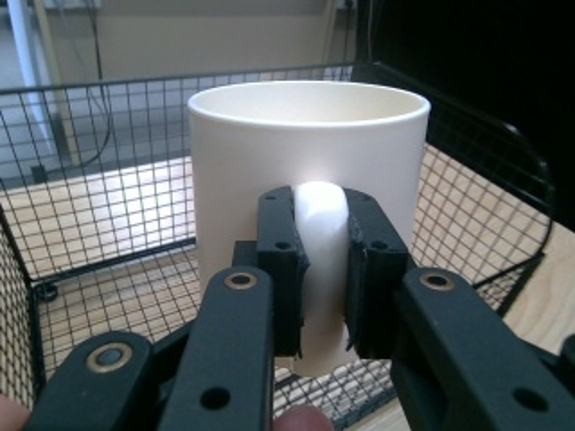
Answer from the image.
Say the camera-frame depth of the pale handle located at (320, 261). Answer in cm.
9.0 cm
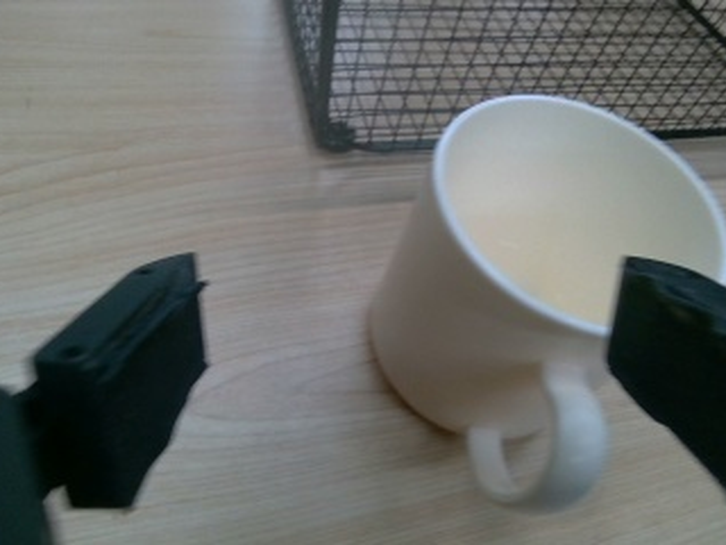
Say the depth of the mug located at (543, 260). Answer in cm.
18.7 cm
